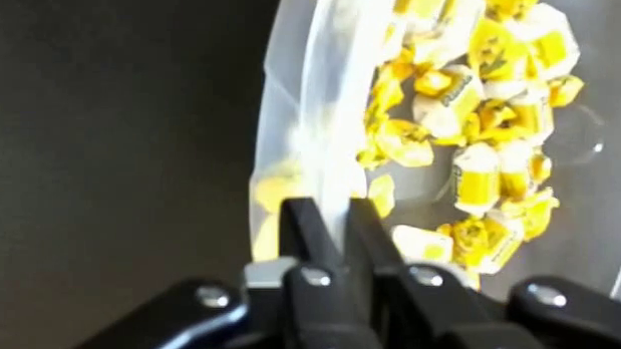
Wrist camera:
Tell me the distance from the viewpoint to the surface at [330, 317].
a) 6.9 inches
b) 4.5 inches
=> b)
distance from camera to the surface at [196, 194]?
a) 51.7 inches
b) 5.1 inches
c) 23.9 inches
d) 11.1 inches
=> d)
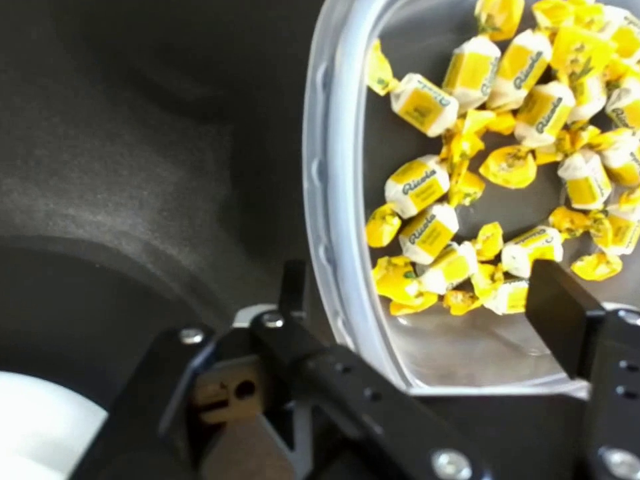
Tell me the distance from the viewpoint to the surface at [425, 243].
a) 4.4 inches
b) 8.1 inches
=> b)
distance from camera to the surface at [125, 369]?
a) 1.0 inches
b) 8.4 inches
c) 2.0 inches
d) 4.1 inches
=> b)
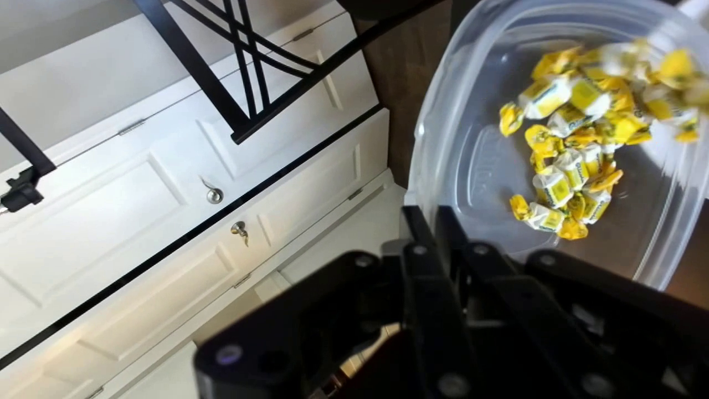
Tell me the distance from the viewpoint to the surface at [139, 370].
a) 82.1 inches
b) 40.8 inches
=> a)
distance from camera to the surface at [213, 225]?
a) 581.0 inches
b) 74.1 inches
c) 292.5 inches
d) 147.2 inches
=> b)
